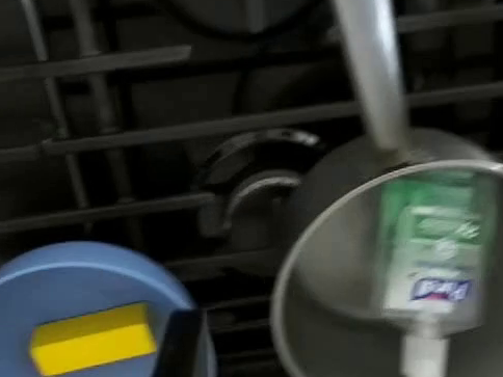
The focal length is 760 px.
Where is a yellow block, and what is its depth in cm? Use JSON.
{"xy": [94, 338], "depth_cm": 52.9}
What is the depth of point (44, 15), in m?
0.467
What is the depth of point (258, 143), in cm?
55.6
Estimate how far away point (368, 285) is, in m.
0.554
